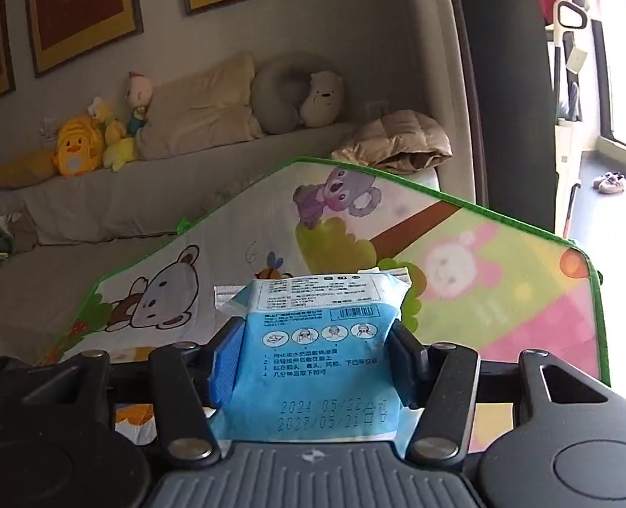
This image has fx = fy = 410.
the play mat at (474,292) distance to camera - 0.505 m
pixel (45,22) to the play mat at (474,292) straight line - 2.113 m
proximity winner pixel (13,38) vs the blue tissue pack at (315,353) - The blue tissue pack at (315,353)
which nearer pixel (126,322) or pixel (72,321) - Pixel (126,322)
depth of pixel (224,205) - 0.874 m
pixel (529,402) observed depth - 0.070 m
pixel (45,22) depth from viewpoint - 1.464 m
pixel (30,263) distance to camera - 1.427 m
